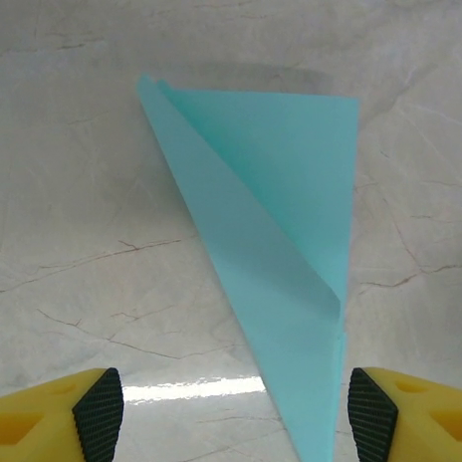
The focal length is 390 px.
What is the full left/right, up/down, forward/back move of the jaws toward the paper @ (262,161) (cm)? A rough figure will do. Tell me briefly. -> 1 cm right, 3 cm up and 10 cm forward.
